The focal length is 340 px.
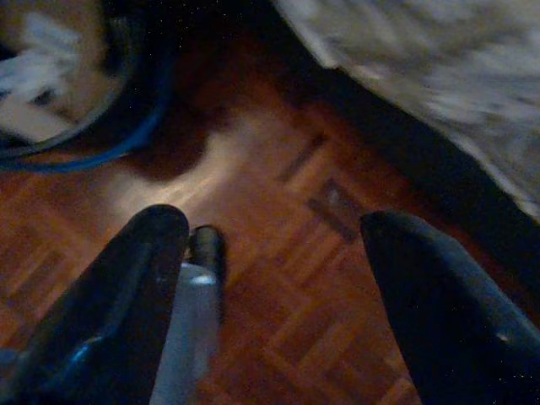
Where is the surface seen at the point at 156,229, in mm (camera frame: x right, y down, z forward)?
(-27, 6, 80)

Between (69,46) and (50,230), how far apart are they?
34.9cm

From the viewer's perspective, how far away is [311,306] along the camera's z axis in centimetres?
67.5

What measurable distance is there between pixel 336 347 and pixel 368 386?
0.10 m

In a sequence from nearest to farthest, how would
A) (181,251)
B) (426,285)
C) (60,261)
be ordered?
(426,285) < (181,251) < (60,261)

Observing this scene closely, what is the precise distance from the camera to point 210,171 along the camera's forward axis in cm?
66.1

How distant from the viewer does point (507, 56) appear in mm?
294

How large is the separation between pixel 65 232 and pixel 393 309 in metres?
0.69

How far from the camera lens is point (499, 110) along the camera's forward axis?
13.43 inches

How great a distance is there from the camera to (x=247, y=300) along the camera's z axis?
665 millimetres

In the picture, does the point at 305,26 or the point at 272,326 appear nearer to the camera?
the point at 305,26

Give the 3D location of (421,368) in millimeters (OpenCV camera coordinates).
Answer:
(33, 36, 73)

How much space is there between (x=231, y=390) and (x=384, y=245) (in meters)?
0.68

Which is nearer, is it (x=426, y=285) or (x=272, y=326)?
(x=426, y=285)

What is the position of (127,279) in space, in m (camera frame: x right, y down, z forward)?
(-0.026, 0.014, 0.063)

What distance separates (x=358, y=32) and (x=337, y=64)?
66 millimetres

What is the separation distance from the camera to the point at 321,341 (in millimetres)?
676

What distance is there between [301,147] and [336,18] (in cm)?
31.3

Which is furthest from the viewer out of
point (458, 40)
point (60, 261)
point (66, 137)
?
point (60, 261)

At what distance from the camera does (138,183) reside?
649 mm

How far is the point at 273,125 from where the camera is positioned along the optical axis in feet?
2.21

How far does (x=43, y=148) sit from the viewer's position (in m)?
0.39

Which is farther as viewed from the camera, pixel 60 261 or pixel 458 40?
pixel 60 261
